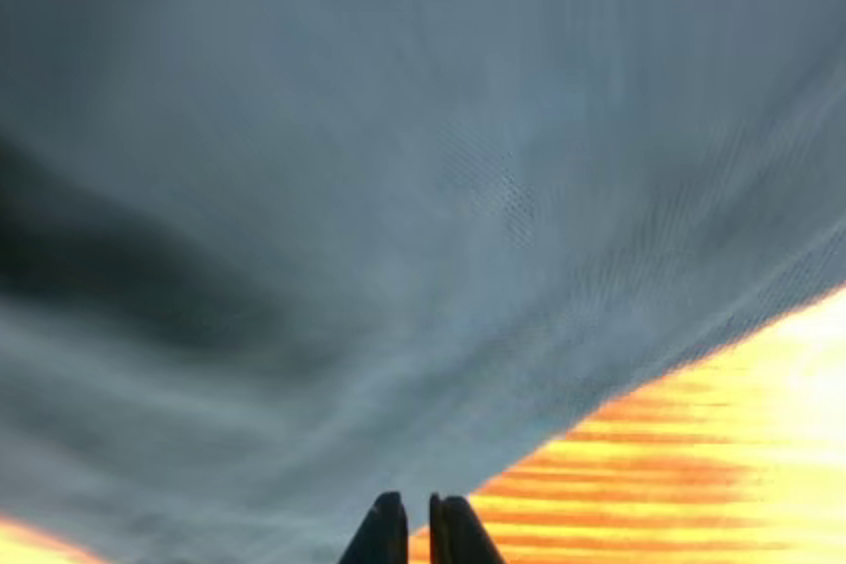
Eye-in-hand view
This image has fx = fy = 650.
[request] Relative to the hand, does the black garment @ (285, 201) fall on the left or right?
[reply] left
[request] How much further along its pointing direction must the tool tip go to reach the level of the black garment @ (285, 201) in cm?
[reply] 5.0
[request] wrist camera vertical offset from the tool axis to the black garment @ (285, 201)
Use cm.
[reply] up: 3.4
